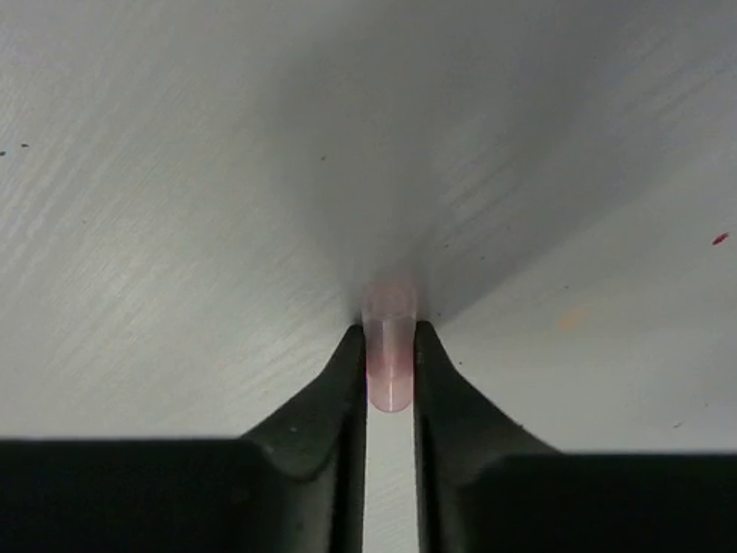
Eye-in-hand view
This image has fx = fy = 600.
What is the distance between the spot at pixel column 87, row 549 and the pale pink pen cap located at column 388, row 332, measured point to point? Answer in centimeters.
Estimated: 10.9cm.

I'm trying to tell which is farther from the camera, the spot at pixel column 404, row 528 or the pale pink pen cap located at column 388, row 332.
The farther one is the spot at pixel column 404, row 528.

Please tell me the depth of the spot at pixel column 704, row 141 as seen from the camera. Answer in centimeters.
The spot at pixel column 704, row 141 sits about 11.0cm away.

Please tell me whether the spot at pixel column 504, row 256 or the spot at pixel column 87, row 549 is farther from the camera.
The spot at pixel column 504, row 256 is further.

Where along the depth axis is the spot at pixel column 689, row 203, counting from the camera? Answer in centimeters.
12.1cm or so.

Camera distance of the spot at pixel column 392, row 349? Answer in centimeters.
Approximately 14.2cm.

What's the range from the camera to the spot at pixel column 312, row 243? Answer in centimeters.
That's 12.8cm.

